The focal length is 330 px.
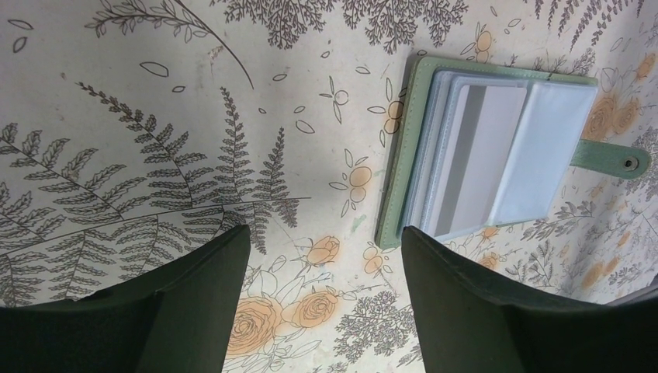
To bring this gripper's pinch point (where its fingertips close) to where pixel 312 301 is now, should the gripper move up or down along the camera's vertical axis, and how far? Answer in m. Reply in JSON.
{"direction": "down", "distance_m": 0.044}

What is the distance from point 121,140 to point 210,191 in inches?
1.44

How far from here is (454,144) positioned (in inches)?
6.76

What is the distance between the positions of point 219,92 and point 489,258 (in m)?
0.23

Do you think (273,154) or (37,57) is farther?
(273,154)

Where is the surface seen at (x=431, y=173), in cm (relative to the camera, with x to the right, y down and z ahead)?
(5.2, -0.9, 17.5)

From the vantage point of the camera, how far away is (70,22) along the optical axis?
9.6 cm

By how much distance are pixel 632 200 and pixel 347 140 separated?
36.4 cm

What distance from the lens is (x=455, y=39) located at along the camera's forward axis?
0.530 feet

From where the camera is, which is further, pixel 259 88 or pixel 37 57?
pixel 259 88

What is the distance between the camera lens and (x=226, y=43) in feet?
0.39

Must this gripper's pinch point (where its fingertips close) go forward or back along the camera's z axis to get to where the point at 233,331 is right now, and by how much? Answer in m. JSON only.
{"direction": "forward", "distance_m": 0.022}

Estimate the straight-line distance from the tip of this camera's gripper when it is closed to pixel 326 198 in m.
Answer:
0.02

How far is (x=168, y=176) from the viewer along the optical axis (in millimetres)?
126

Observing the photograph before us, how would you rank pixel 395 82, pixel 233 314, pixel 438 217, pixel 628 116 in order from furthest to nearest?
pixel 628 116, pixel 438 217, pixel 395 82, pixel 233 314

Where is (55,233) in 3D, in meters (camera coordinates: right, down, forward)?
(-0.097, 0.015, 0.116)

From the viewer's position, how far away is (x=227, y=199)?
14.1 centimetres

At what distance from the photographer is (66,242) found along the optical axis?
11.9cm

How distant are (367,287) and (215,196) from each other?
0.370 ft

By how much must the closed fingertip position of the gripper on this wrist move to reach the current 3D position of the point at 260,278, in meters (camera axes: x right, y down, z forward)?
(-0.033, 0.025, 0.016)

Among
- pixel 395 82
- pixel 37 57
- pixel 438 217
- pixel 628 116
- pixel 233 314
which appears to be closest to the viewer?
pixel 37 57

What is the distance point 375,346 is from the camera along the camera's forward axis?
0.24m

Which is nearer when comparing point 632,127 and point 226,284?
point 226,284

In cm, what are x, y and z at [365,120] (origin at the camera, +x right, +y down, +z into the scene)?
(1.6, -3.3, 15.7)

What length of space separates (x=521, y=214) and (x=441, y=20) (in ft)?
0.49

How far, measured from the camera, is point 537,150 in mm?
211

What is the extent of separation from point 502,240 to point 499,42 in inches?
5.89
